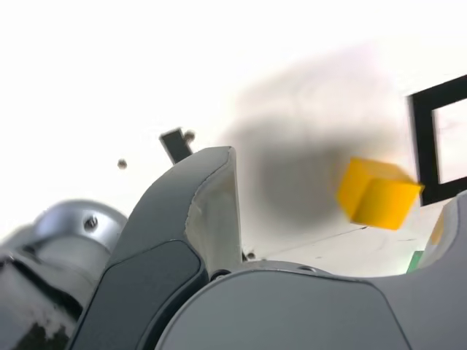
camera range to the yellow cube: 20.6 cm
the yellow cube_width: 5.6 cm
